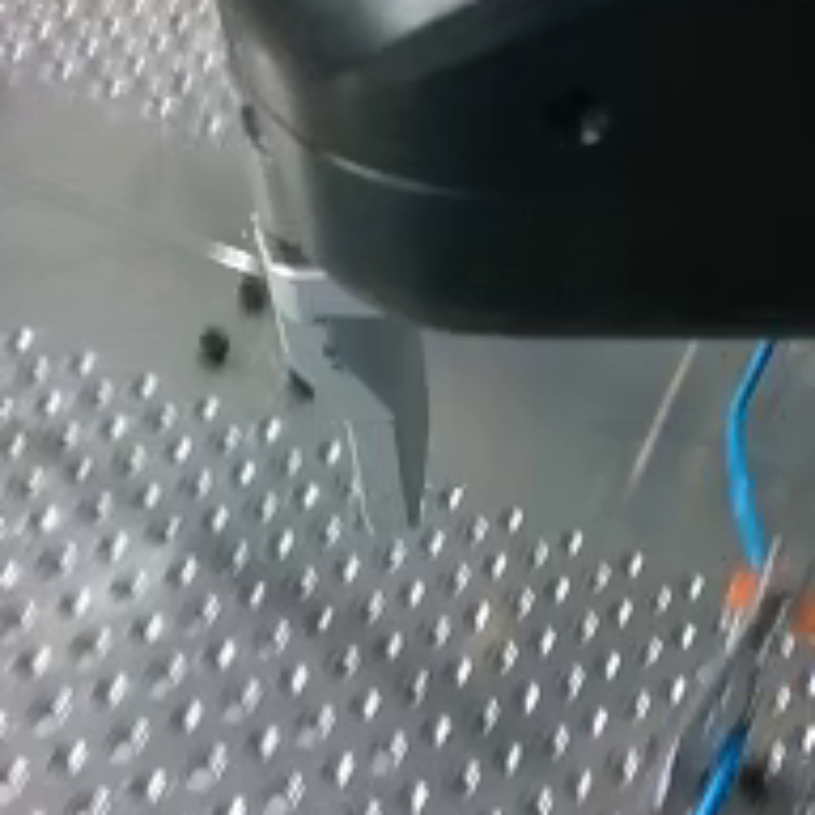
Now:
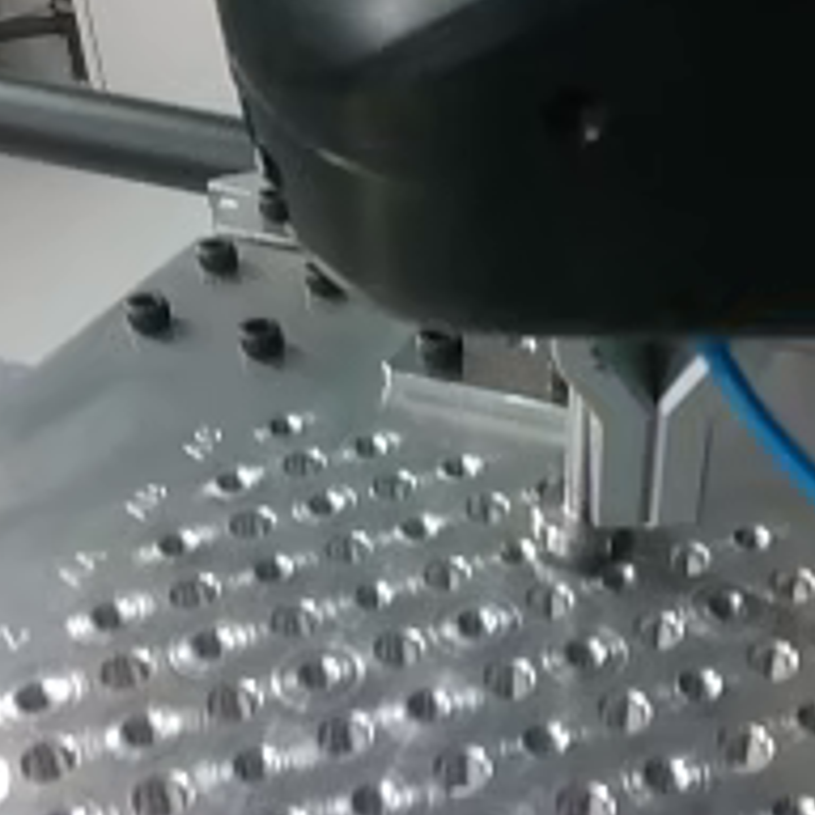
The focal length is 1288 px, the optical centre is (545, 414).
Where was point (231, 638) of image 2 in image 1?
out of view
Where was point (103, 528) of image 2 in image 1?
out of view
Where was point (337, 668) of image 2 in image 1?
out of view
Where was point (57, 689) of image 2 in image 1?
out of view
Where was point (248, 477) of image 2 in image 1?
out of view
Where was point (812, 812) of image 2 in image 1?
out of view
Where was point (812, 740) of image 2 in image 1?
out of view
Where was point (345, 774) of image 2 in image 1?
out of view
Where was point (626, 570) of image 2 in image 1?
out of view
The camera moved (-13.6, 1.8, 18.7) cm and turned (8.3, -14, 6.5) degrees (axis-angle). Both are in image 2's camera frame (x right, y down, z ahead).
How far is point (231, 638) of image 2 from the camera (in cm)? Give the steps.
In image 1: out of view, so can't triangulate
Estimated depth: about 22.4 cm
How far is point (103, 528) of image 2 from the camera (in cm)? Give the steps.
In image 1: out of view, so can't triangulate
Estimated depth: about 24.7 cm
